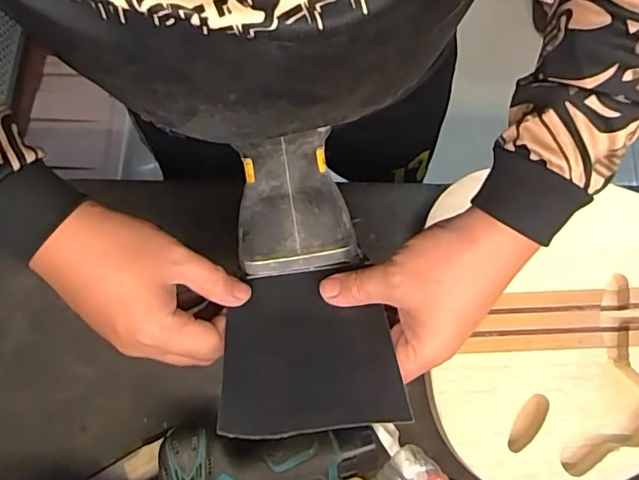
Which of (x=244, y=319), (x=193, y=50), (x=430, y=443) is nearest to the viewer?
(x=193, y=50)

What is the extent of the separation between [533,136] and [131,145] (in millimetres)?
862

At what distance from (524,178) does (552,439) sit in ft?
0.937

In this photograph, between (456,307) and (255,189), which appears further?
(255,189)

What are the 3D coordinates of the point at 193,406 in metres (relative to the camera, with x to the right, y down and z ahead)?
(-0.127, 0.168, 0.524)

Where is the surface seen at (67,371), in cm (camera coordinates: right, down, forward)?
(-25.5, 13.3, 52.6)

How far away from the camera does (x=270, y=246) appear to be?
15.80 inches

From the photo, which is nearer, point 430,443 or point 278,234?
point 278,234

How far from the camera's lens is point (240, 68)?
269 mm

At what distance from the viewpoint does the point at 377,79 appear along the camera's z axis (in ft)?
1.046

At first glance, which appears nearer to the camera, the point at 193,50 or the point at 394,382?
the point at 193,50

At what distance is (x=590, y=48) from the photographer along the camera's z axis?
11.46 inches

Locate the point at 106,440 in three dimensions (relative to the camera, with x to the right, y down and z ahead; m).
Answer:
(-0.210, 0.197, 0.512)

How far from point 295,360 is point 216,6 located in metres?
0.216

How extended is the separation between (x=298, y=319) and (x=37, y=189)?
0.191 meters

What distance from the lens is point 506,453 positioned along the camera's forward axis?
0.473 meters

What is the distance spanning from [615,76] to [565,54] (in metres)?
0.031

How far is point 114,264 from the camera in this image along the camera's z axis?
326mm

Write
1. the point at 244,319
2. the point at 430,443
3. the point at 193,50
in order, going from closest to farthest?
the point at 193,50 → the point at 244,319 → the point at 430,443

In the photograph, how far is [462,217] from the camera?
34.3 cm

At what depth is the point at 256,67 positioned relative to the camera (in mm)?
271

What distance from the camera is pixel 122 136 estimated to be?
1001 mm

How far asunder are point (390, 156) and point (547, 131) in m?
0.368
